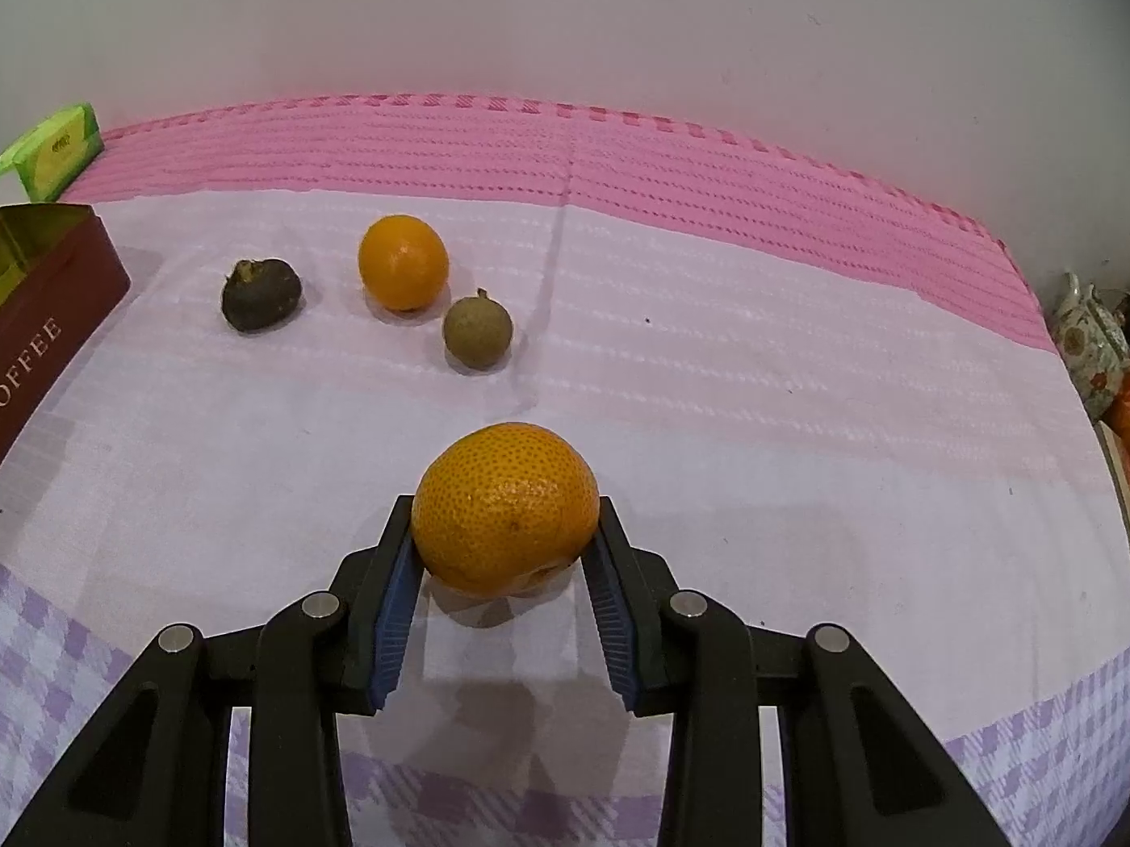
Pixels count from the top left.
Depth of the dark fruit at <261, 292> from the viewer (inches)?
6.9 in.
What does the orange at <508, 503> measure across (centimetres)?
3.9 cm.
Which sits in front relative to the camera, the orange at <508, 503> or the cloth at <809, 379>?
The orange.
